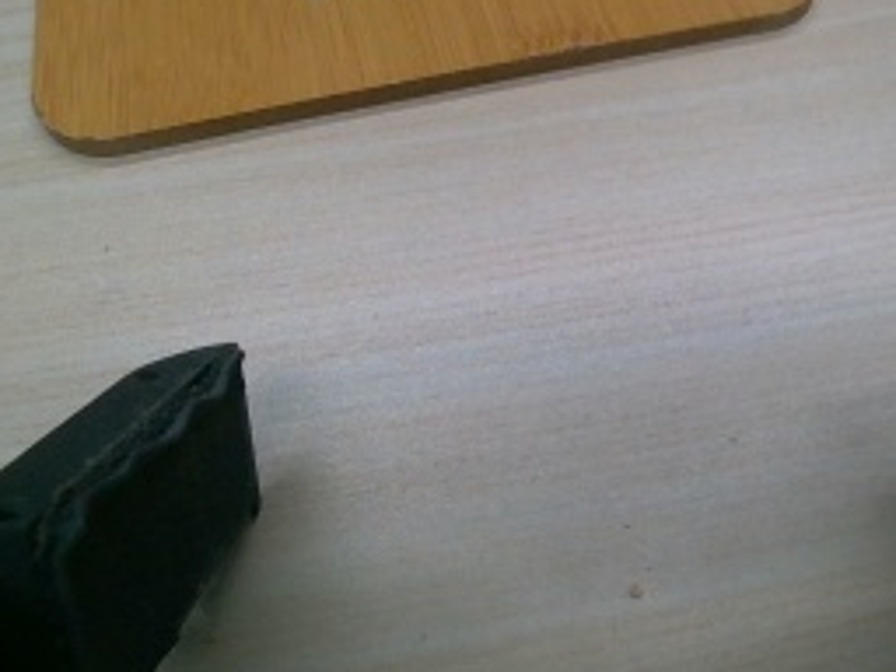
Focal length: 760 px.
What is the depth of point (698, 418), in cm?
10.6
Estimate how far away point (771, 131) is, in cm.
13.0
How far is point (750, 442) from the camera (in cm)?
10.4
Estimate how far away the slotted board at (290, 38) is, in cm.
13.8
